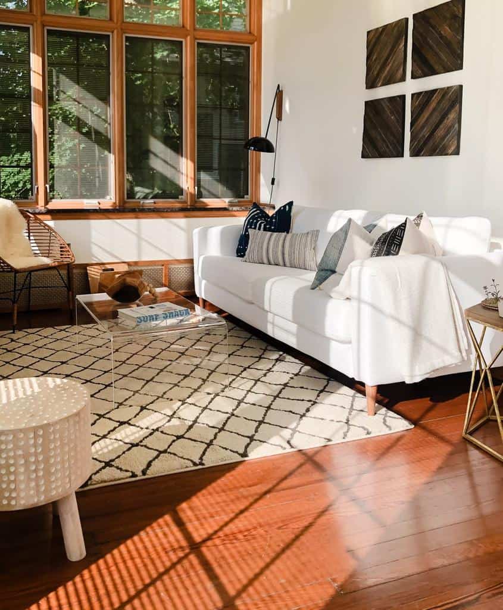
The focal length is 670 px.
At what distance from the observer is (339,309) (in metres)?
3.36

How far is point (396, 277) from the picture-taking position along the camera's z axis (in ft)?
10.3

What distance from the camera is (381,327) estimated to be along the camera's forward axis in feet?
10.3

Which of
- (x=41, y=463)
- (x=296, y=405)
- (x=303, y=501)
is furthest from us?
(x=296, y=405)

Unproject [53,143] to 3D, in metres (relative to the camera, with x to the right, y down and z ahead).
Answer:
(-1.77, -1.45, 6.02)

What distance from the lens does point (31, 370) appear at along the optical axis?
3.89 m

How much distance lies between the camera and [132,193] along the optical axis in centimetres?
638

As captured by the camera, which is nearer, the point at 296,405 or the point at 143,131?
the point at 296,405

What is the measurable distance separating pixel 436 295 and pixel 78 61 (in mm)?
4302

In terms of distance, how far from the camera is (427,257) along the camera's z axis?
3.21m

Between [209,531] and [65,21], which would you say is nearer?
[209,531]

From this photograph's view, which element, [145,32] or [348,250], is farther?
[145,32]

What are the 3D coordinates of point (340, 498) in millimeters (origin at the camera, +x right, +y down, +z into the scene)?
(322, 697, 2430)

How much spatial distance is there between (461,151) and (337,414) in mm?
1880

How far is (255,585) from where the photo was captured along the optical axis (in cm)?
191

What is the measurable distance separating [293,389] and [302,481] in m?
1.06

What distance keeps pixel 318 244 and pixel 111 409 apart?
2.08 metres

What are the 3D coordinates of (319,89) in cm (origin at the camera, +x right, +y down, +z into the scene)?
(56, -179, 559)

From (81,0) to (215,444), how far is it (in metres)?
4.70

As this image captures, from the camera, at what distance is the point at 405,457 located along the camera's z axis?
2773 millimetres

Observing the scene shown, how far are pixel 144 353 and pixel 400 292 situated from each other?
6.33ft

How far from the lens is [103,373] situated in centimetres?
390

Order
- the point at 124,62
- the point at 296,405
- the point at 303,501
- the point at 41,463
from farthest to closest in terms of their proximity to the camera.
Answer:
the point at 124,62 > the point at 296,405 > the point at 303,501 > the point at 41,463
